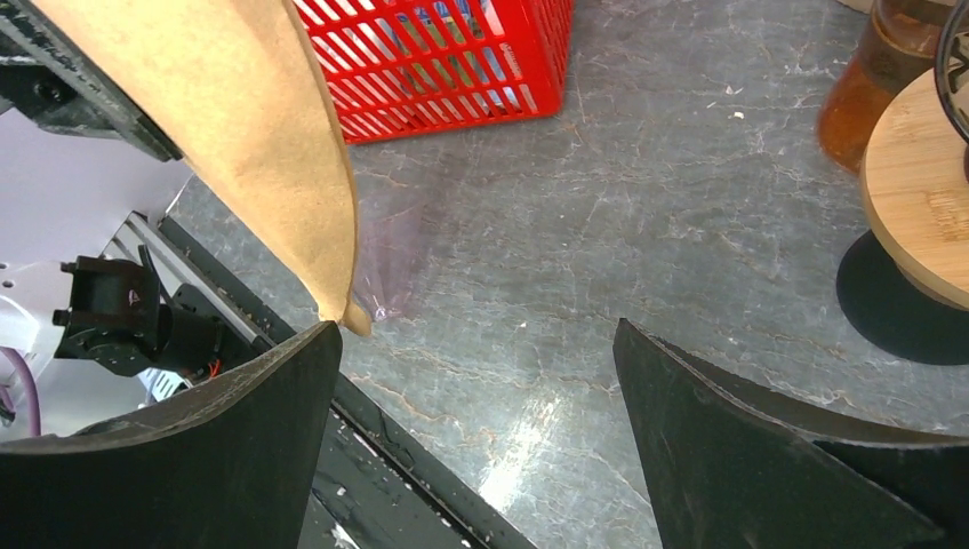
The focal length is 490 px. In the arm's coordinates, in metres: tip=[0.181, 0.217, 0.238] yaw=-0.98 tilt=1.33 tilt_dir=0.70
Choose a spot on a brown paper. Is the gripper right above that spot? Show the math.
Brown paper: at (210, 60)
Going straight down, the gripper lands at: (615, 424)
Error right in the image ~ -0.012 m
Error up in the image ~ 0.029 m
Image right, in the arm's axes = (cos(yaw), sin(yaw)) = (cos(-0.98), sin(-0.98)) = (0.557, -0.830)
Image up, in the arm's axes = (-sin(yaw), cos(yaw)) = (0.830, 0.557)
Move = error right * image right + error up * image up = -0.012 * (0.557, -0.830) + 0.029 * (0.830, 0.557) = (0.017, 0.026) m
Goal = tip + move = (0.181, 0.217) + (0.017, 0.026) = (0.198, 0.243) m
Length of the move = sqrt(0.017**2 + 0.026**2) = 0.031 m
Lined up (within 0.02 m)? 0.031 >= 0.02, so no
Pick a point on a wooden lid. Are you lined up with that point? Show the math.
Wooden lid: at (913, 174)
Going straight down, the gripper lands at: (615, 424)
Error right in the image ~ 0.150 m
Error up in the image ~ 0.067 m
Image right, in the arm's axes = (cos(yaw), sin(yaw)) = (cos(-0.98), sin(-0.98)) = (0.557, -0.830)
Image up, in the arm's axes = (-sin(yaw), cos(yaw)) = (0.830, 0.557)
Move = error right * image right + error up * image up = 0.150 * (0.557, -0.830) + 0.067 * (0.830, 0.557) = (0.139, -0.087) m
Goal = tip + move = (0.181, 0.217) + (0.139, -0.087) = (0.320, 0.130) m
Length of the move = sqrt(0.139**2 + (-0.087)**2) = 0.164 m
Lined up (within 0.02 m)? 0.164 >= 0.02, so no
